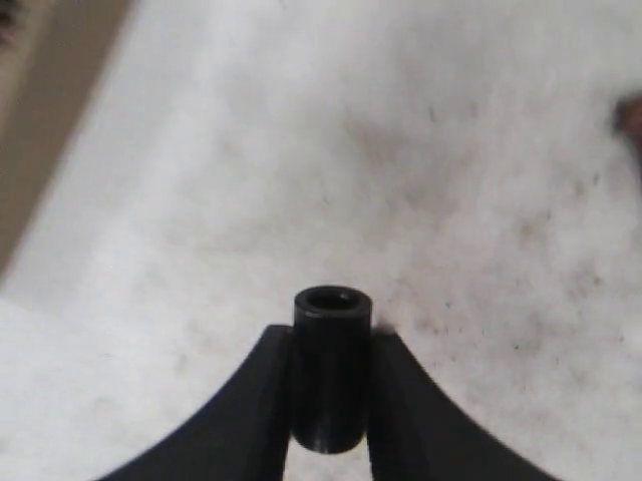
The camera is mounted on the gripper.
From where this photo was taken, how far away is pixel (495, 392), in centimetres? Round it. Its depth is about 20 cm.
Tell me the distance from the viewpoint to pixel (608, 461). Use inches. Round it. Depth: 8 in.
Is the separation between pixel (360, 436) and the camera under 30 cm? Yes
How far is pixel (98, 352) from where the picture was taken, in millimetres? Looks like 227 mm.
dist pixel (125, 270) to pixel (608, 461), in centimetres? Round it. Around 21 cm, point to point.
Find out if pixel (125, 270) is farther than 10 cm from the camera Yes
